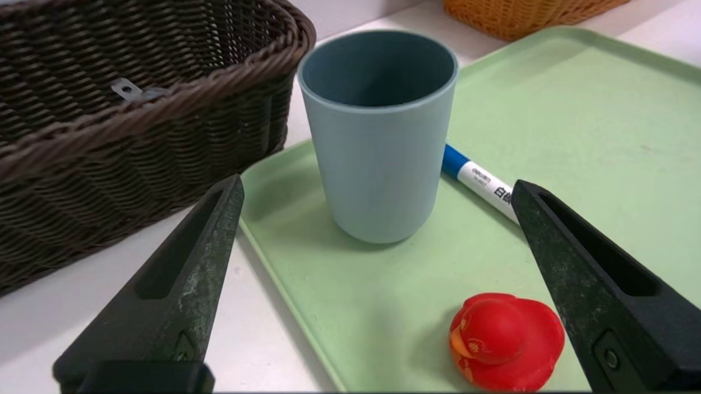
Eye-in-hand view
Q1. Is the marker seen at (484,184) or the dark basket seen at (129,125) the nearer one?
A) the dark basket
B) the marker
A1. A) the dark basket

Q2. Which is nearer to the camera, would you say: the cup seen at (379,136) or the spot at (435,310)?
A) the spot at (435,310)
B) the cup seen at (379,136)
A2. B) the cup seen at (379,136)

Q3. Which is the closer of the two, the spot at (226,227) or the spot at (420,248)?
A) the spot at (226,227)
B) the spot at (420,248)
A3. A) the spot at (226,227)

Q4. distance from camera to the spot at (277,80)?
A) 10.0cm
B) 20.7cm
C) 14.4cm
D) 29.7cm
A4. B) 20.7cm

